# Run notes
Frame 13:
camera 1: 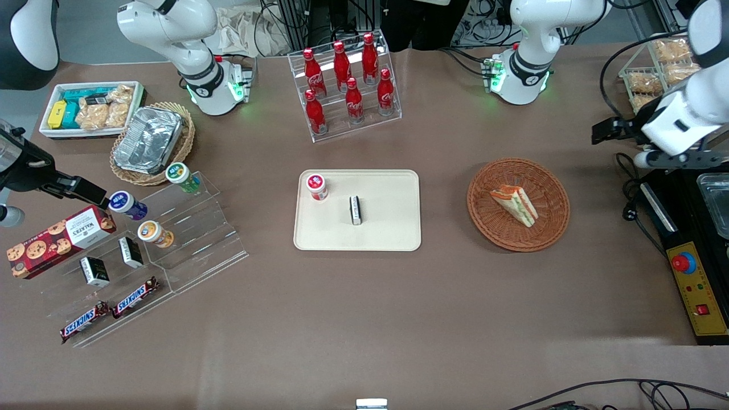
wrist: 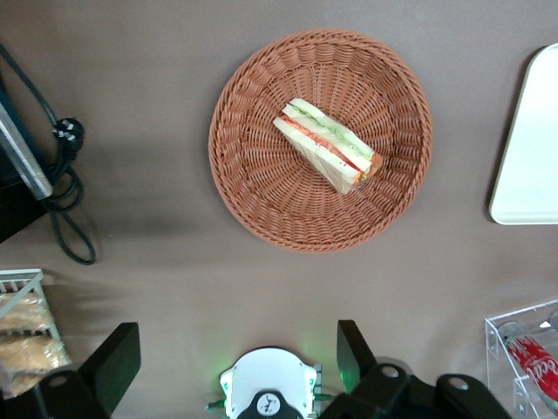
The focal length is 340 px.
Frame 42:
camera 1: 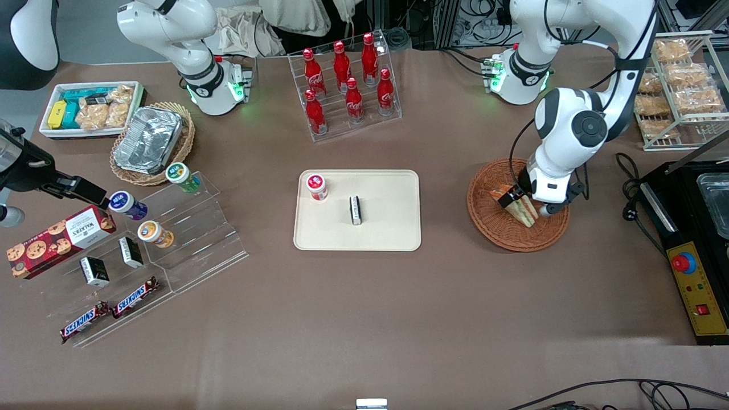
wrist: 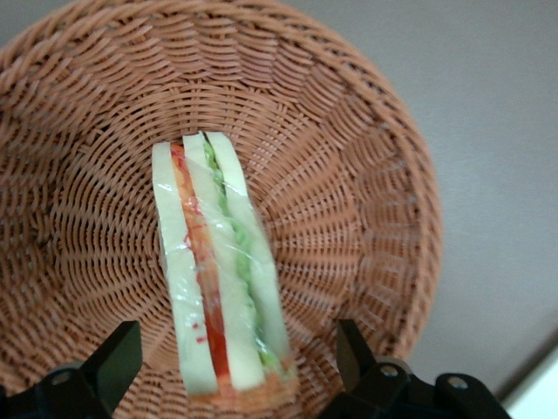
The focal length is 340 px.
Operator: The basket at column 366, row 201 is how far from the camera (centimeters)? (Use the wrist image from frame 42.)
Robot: Approximately 23.5 cm.
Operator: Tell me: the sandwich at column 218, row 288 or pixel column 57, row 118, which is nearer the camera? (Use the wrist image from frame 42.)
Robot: The sandwich at column 218, row 288.
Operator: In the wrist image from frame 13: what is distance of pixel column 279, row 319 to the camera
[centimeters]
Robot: Approximately 61.9 cm.
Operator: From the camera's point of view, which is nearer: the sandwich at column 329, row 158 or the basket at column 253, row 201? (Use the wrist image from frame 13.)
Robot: The sandwich.
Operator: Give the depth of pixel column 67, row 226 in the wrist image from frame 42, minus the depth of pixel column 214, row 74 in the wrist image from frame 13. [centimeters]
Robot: -21.8 cm.
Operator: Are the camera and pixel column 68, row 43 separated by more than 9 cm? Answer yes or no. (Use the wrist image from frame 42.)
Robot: Yes.
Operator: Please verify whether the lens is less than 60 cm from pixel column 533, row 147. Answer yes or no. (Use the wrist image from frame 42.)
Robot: Yes.
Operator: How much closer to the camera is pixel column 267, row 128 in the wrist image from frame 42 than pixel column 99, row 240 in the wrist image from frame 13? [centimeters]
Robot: 31.6 cm.
